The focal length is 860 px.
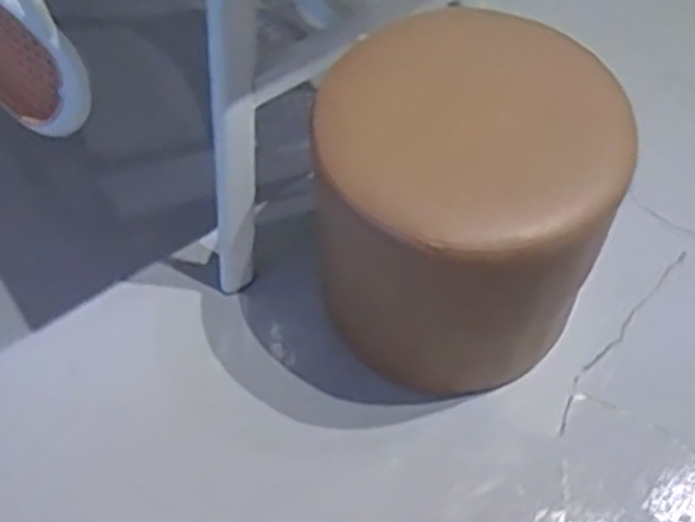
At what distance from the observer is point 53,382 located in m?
1.364

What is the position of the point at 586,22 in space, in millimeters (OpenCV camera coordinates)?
(558, -556, 1997)

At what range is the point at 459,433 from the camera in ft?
4.115

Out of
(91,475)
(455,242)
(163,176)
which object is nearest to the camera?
(455,242)

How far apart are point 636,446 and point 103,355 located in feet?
2.742

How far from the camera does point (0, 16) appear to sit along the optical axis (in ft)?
3.624

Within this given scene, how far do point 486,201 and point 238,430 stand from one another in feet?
1.903

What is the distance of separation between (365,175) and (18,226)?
916mm

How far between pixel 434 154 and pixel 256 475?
1.936 feet

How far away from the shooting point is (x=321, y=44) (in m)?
1.130

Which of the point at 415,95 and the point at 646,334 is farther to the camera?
the point at 646,334

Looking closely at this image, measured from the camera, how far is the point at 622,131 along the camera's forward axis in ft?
3.420

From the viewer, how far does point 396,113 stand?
3.444ft

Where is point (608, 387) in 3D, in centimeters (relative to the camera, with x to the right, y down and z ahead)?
(40.1, 19.5, 132.0)

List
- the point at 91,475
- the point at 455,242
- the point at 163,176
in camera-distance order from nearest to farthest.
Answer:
1. the point at 455,242
2. the point at 91,475
3. the point at 163,176

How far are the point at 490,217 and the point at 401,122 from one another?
160 mm

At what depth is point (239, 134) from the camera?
116.8cm

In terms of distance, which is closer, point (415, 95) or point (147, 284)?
point (415, 95)

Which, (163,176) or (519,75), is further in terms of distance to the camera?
(163,176)

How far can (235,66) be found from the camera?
1.066m

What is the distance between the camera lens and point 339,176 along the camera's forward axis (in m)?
1.037

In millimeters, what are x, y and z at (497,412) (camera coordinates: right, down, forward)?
(224, 225, 1280)

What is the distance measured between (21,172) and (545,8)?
1.203m
